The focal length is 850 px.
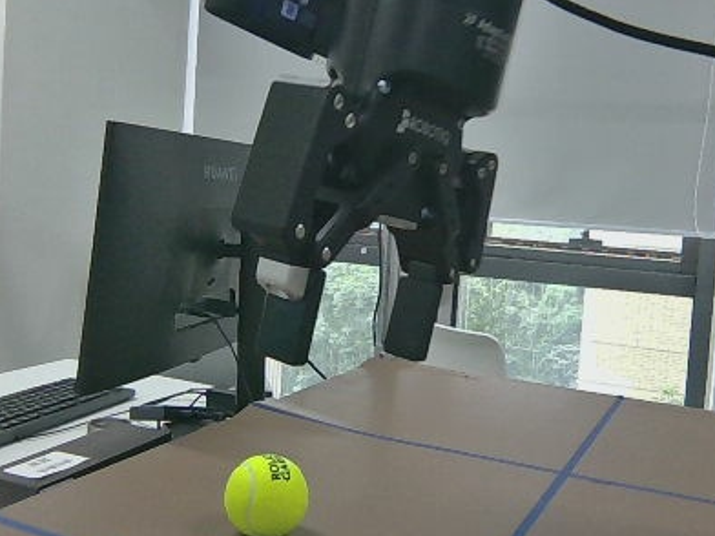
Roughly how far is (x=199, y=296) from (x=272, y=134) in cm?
98.6

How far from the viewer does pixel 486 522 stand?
30.30 inches

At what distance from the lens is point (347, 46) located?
309 mm

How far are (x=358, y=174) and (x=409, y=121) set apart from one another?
0.027 metres

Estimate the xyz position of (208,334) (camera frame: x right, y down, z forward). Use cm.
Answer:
(-21.7, 9.7, 125.6)

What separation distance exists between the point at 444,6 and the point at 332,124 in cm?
7.7

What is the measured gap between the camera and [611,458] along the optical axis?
0.972 m

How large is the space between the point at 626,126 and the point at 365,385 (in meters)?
1.480

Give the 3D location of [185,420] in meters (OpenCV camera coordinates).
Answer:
(-0.245, 0.217, 1.231)

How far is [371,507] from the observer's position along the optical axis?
79.0 centimetres

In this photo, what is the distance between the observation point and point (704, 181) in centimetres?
230.3

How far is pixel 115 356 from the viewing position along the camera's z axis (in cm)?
105.1

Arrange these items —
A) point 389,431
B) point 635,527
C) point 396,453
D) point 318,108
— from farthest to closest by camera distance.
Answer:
point 389,431 > point 396,453 > point 635,527 > point 318,108

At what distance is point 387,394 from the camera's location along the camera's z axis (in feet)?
3.904

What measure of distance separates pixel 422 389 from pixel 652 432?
325 mm

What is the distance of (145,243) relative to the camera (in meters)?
1.071

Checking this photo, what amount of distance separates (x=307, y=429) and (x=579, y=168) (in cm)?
165.9

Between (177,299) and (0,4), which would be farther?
(0,4)

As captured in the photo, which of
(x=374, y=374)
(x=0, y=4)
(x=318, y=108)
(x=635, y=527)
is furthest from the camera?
(x=0, y=4)

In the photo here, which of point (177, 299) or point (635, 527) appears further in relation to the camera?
point (177, 299)

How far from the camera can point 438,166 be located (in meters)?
0.302

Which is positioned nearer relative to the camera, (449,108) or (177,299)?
(449,108)

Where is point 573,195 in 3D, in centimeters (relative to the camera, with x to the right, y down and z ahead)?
(63.4, -21.1, 245.4)
